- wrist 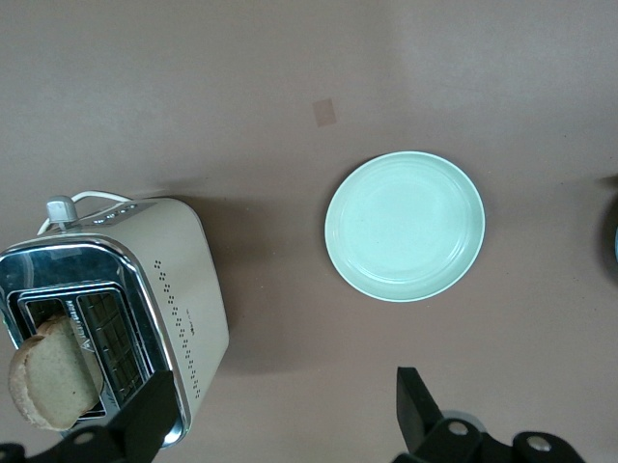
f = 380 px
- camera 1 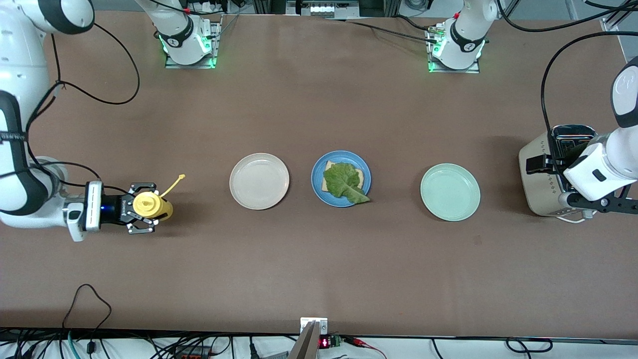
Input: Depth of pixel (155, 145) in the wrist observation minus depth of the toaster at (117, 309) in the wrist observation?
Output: 4.1 in
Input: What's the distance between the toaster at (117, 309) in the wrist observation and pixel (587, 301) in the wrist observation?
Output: 23.5 in
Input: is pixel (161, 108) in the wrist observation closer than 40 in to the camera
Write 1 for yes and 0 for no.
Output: 1
